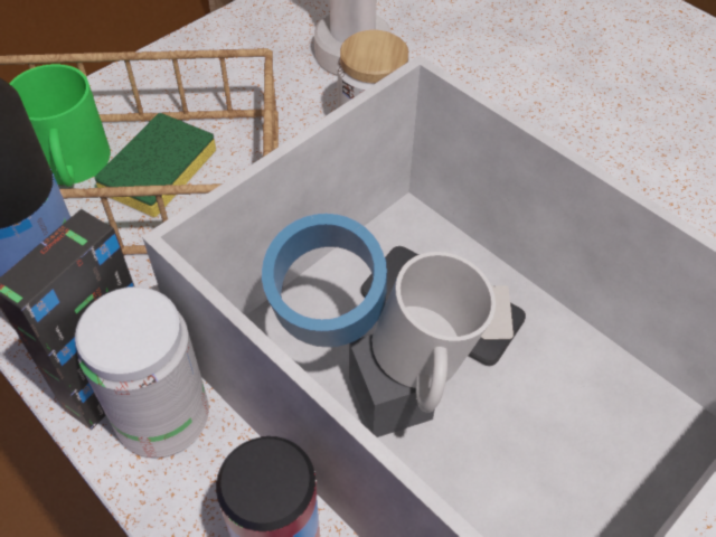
What's the camera depth reading for the mug at (441, 309) in millimeters?
Answer: 666 mm
Estimate how far from the lens the jar at (143, 370) is. Give it in millimeters.
Answer: 564 mm
How far off is the jar at (143, 370) from the surface at (546, 471) in millimeters?
Answer: 333 mm
How far do you reckon the surface at (489, 220) is from the mug at (441, 309) in millimeters?
Answer: 143 mm
The surface at (556, 444) nearer to the lens than the surface at (24, 440)?
Answer: Yes
the surface at (489, 220) or the surface at (192, 507) nearer to camera
Answer: The surface at (192, 507)
From where this photo was taken, how far away is the surface at (546, 471) in millimeters?
Answer: 662 mm
